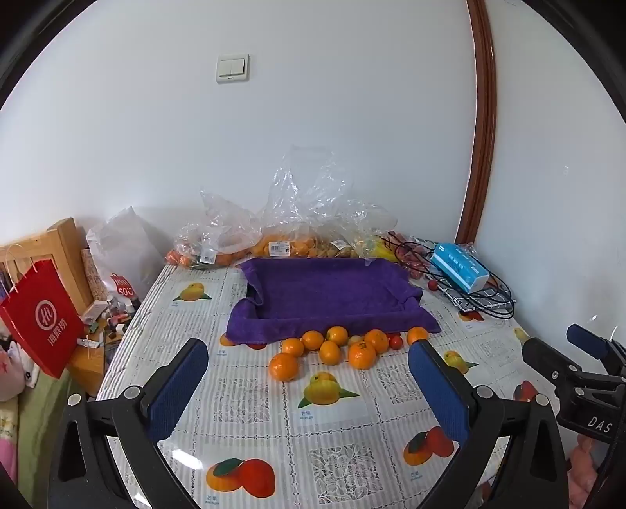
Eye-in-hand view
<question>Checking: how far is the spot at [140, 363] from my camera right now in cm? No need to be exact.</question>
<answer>about 30 centimeters</answer>
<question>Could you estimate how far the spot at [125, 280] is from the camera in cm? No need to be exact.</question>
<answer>about 54 centimeters</answer>
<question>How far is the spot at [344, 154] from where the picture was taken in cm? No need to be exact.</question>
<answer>about 61 centimeters</answer>
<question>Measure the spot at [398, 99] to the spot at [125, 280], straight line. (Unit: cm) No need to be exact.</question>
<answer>about 94 centimeters</answer>
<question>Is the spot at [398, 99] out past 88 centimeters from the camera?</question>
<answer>no</answer>
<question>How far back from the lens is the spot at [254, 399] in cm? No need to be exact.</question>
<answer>about 29 centimeters</answer>
